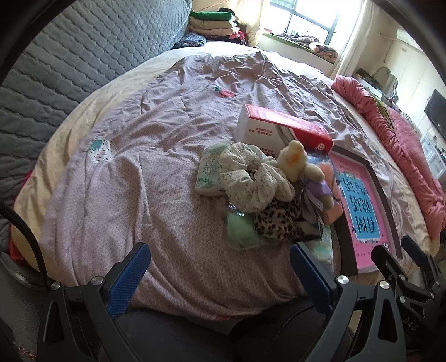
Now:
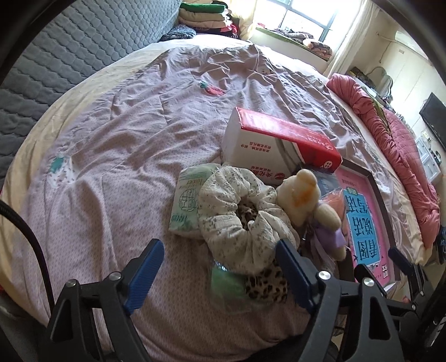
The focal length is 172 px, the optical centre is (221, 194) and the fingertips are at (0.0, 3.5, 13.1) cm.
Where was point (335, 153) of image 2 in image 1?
[327, 137]
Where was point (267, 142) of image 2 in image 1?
[268, 127]
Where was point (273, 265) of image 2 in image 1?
[275, 208]
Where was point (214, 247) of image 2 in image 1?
[230, 191]
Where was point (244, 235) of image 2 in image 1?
[252, 183]
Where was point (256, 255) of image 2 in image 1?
[261, 194]
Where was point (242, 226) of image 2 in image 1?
[251, 178]
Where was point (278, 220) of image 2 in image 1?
[275, 172]
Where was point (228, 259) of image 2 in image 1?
[241, 201]
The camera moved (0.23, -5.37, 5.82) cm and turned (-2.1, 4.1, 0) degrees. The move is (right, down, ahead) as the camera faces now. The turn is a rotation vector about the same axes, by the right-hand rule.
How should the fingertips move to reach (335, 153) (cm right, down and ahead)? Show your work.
Same point in image 1: (327, 137)
Lens distortion: large, but it has little effect on this depth
With the camera's turn undone = (327, 137) rotated by (2.1, -4.1, 0) degrees = (312, 132)
Shift in x = 312 - 335 = -23 px
Pixels from centre = 312 - 221 = 91 px
Depth = (focal length * move right - pixels from centre * move ahead) / shift = (172 * 0.23 - 91 * 5.82) / (-23) = (39.56 - 529.62) / (-23) = -490.06 / (-23) = 21.3 cm
Right of the camera ≈ 17.4 cm
Down from the camera ≈ -6.4 cm
From the fingertips = (right, down, depth) - fingertips = (17.4, -6.4, 21.3) - (0.0, 3.5, 13.1) = (17.4, -9.9, 8.2) cm
Would the fingertips close on that exact spot? no
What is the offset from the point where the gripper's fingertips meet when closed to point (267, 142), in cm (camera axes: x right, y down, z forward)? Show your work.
Same point in image 1: (268, 127)
Lens distortion: too large to triangulate
Depth ≈ 19.9 cm
Right of the camera ≈ 5.6 cm
Down from the camera ≈ -6.5 cm
From the fingertips = (right, down, depth) - fingertips = (5.6, -6.5, 19.9) - (0.0, 3.5, 13.1) = (5.6, -10.0, 6.8) cm
Would the fingertips close on that exact spot? no
